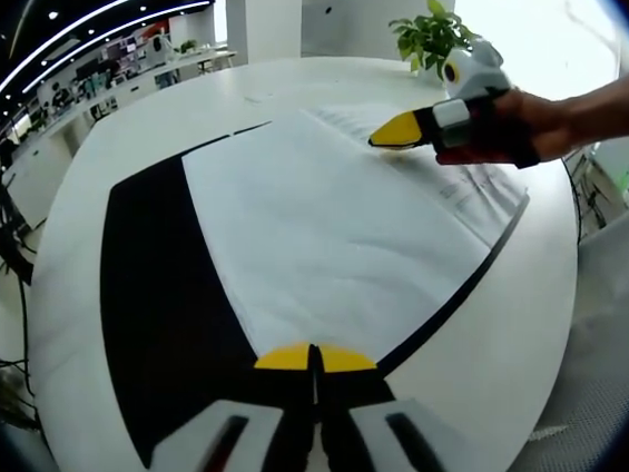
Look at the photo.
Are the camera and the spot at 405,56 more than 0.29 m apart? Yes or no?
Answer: yes
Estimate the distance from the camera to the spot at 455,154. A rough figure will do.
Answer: I'd estimate 0.20 m.
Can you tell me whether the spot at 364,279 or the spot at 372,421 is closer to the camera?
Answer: That's the spot at 372,421.
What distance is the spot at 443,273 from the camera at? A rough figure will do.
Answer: About 0.15 m.
